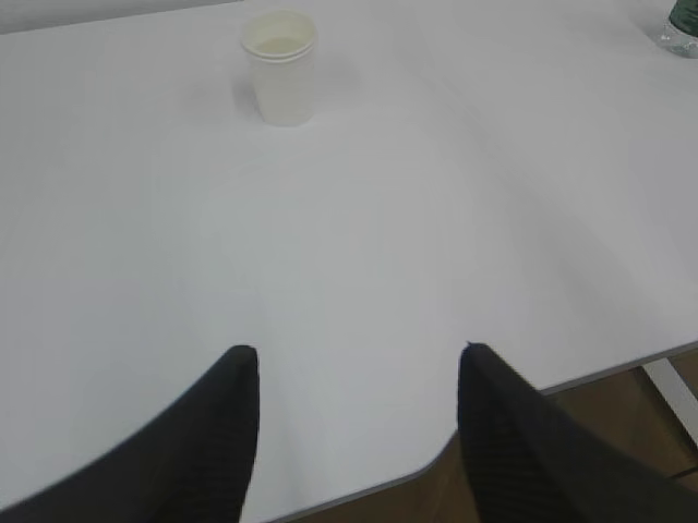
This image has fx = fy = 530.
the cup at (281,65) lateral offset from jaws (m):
left by 0.064
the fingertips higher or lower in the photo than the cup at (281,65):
lower
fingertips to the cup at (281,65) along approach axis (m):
0.393
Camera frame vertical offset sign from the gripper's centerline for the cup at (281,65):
up
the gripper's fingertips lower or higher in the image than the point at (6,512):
higher
